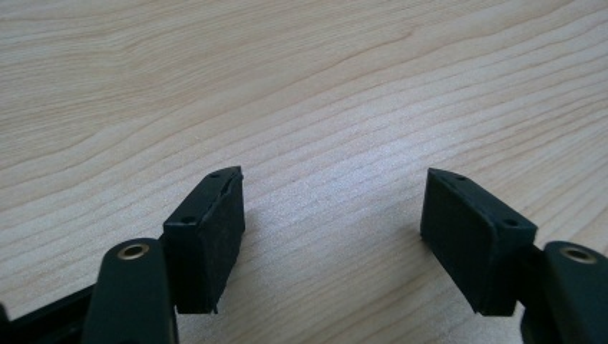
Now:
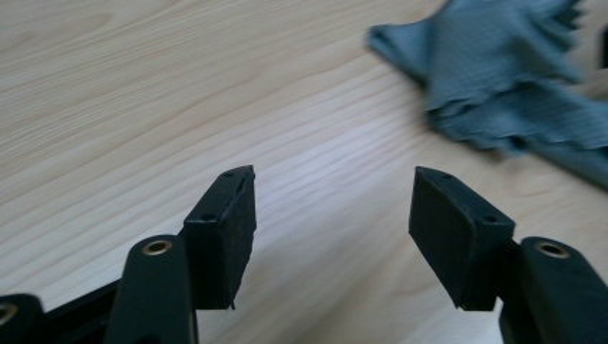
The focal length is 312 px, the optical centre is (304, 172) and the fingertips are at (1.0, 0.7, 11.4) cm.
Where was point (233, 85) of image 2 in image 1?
[374, 43]
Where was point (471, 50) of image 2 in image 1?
out of view
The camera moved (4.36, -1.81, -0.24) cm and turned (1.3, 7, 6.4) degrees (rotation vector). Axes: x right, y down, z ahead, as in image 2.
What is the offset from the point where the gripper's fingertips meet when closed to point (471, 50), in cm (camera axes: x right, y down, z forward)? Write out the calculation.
Match in image 1: out of view, so can't triangulate
Estimated depth: about 15.4 cm
Right of the camera = (x - centre x) * depth / focal length = (471 - 304) * 15.4 / 312 = 8.2 cm
Down from the camera = (y - centre y) * depth / focal length = (50 - 172) * 15.4 / 312 = -6.0 cm
From the fingertips = (right, down, depth) - fingertips = (8.2, -6.0, 15.4) - (1.0, 0.7, 11.4) = (7.2, -6.7, 4.0) cm
Is that point where the fingertips would close? no
